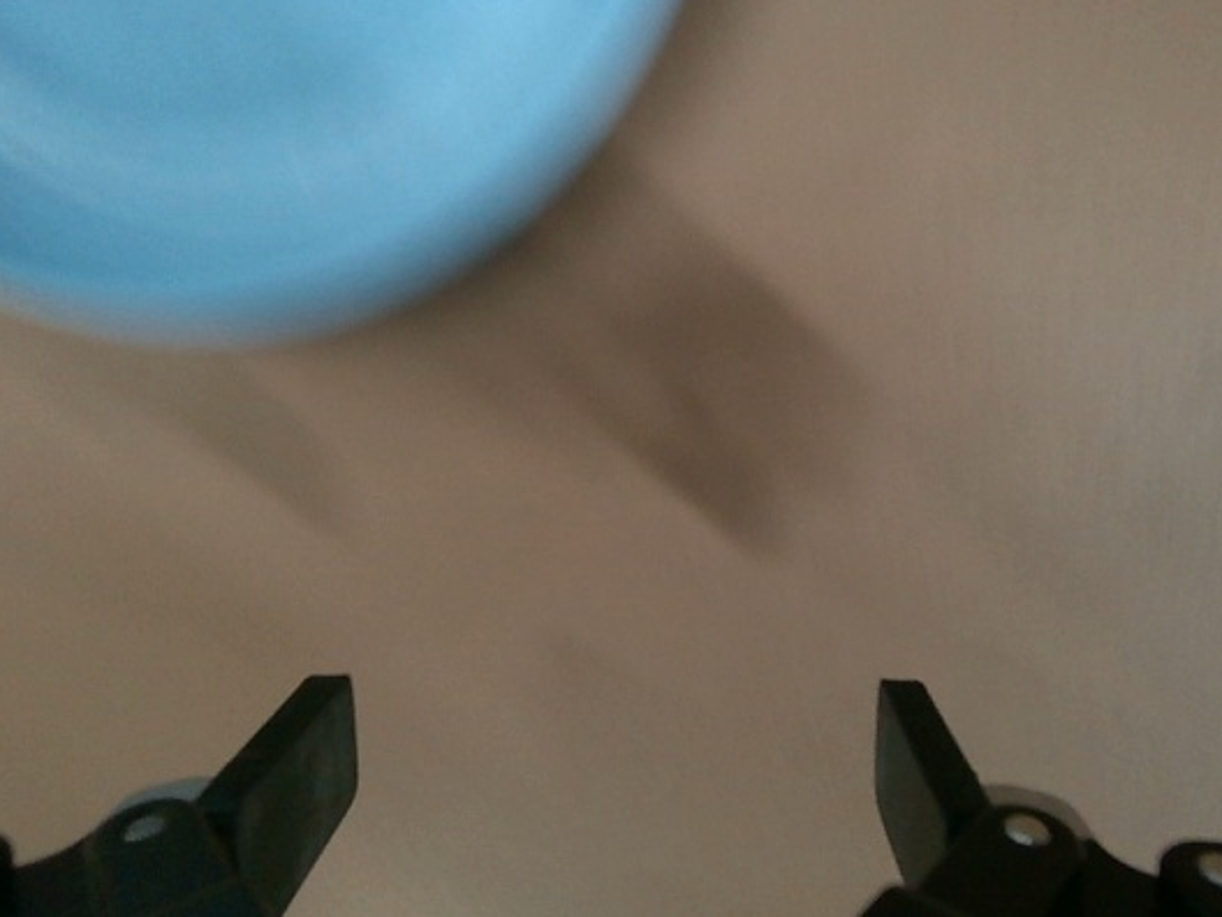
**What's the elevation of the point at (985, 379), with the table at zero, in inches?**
Relative to the table, the height of the point at (985, 379) is 0.0 in.

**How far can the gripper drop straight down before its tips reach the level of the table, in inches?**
The tool tip's height over the table is 1.8 in.

